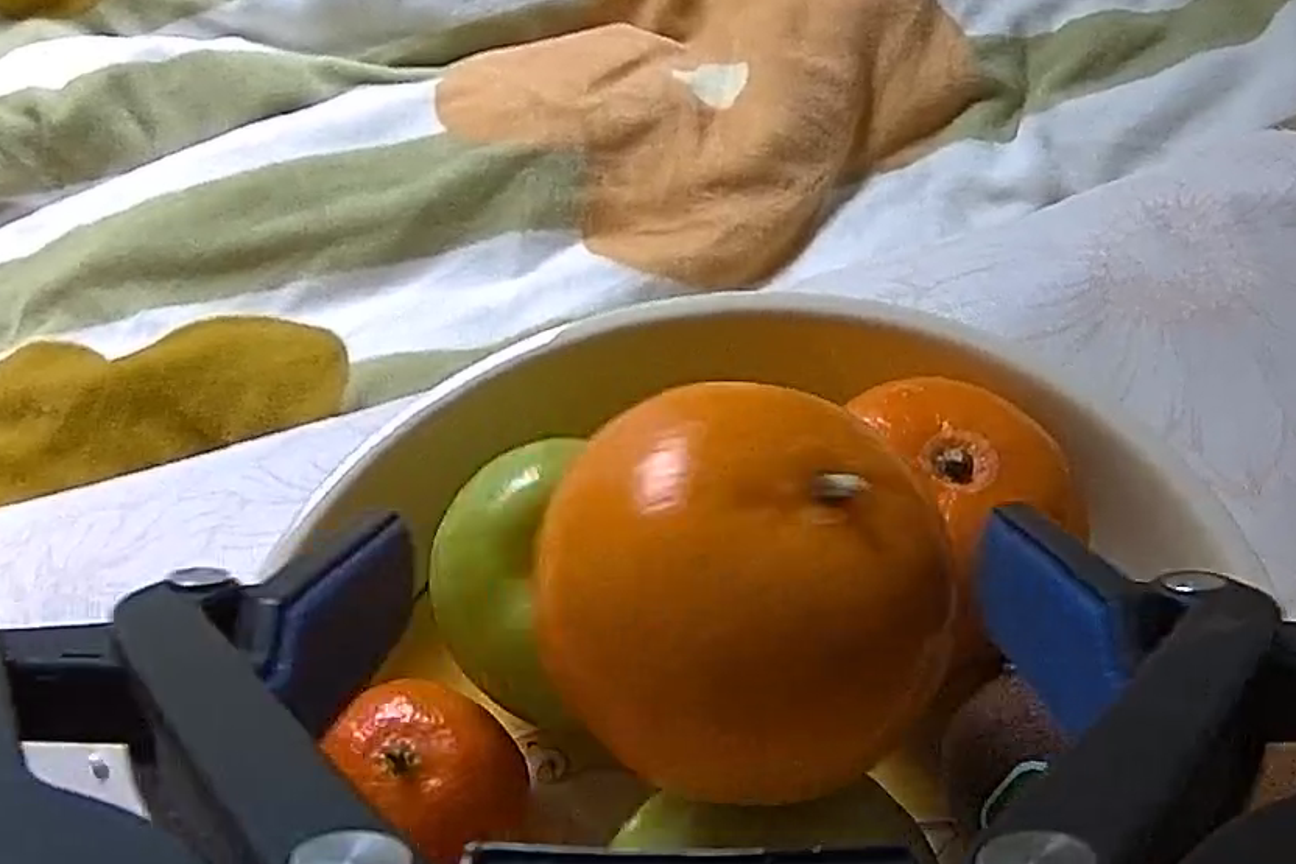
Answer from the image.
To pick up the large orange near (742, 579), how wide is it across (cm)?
5.7
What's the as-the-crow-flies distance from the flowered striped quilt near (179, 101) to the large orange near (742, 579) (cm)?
58.5
